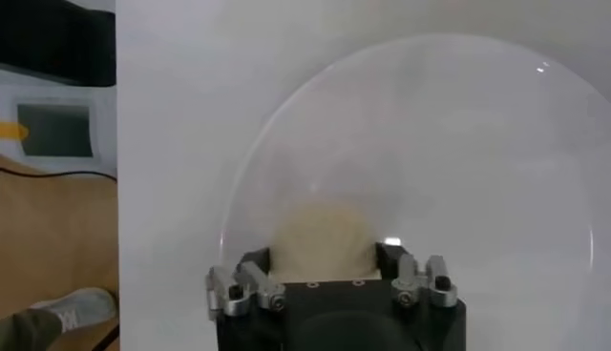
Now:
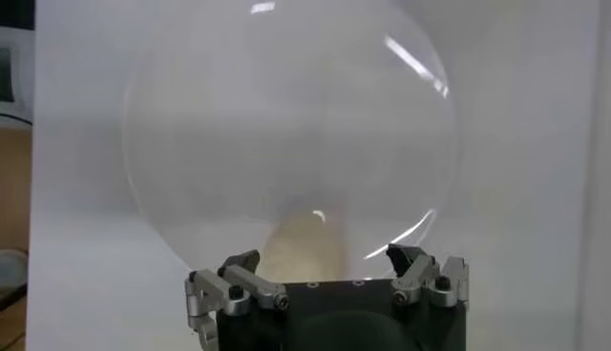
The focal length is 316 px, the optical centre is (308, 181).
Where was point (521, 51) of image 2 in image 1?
out of view
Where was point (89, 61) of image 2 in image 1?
[172, 179]
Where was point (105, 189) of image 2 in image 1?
[196, 331]
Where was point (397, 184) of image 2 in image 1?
[567, 310]
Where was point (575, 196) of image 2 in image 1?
out of view
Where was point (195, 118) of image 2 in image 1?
hidden
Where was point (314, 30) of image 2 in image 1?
[449, 115]
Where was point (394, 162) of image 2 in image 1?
[562, 281]
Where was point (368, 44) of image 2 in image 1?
[523, 125]
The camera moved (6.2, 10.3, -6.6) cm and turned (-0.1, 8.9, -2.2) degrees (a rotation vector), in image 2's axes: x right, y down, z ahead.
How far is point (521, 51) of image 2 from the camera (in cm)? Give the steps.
Same point in image 1: out of view, so can't triangulate
Depth by eye ≈ 36.0 cm
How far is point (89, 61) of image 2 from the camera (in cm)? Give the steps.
Same point in image 1: (172, 179)
Lens distortion: small
Without the rotation = (172, 179) rotated by (0.1, -8.9, 2.2) degrees = (109, 172)
Parallax in y = 172 - 61 = 111 px
Pixels from centre = 172 - 181 = -9 px
Depth = (focal length × move down - pixels from centre × move ahead) / parallax = (316 × 10.3 - (-9) × (-6.6)) / 111 = (3254.8 - 59.4) / 111 = 3195.4 / 111 = 28.8 cm
